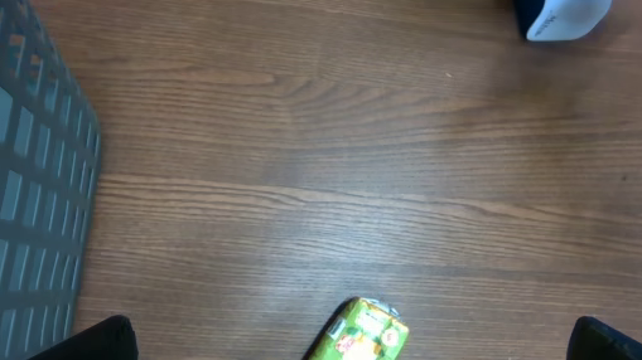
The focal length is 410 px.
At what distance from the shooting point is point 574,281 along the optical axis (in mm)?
423

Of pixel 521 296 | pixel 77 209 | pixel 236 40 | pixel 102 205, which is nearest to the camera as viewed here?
pixel 77 209

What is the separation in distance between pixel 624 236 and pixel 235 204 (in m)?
0.43

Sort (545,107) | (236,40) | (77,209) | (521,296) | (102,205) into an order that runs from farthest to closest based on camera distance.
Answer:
(545,107) → (236,40) → (521,296) → (102,205) → (77,209)

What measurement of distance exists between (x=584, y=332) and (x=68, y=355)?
10.1cm

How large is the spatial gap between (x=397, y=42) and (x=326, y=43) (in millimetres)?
84

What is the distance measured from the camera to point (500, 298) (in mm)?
408

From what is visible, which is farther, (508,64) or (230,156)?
(508,64)

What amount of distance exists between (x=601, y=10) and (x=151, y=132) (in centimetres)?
50.8

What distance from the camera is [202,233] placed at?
1.281ft

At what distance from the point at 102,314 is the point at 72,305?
0.084 feet

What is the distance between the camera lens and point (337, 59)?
0.46 metres

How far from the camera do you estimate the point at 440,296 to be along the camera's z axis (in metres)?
0.40

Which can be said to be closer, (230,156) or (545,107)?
(230,156)

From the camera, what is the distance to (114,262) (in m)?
0.38

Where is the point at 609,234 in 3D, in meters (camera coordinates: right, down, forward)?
(0.329, 0.062, 0.443)

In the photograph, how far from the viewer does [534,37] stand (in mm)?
487

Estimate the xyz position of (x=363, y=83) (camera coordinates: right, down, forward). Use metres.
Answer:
(0.048, -0.106, 0.453)

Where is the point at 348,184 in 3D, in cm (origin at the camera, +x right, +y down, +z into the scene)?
(2.9, 0.5, 42.0)

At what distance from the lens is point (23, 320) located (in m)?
0.26

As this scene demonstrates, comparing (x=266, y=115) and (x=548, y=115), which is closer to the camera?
(x=266, y=115)

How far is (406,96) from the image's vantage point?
1.493 ft

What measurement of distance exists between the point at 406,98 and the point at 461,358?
0.909 ft
